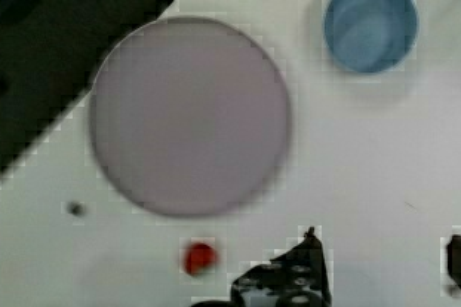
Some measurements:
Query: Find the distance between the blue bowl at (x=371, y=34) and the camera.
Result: approximately 53.7 centimeters
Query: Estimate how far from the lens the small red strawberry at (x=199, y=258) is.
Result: approximately 53.5 centimeters
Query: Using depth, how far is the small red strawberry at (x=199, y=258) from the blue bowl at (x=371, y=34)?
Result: approximately 33.1 centimeters
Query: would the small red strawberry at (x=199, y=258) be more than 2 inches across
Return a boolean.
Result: false
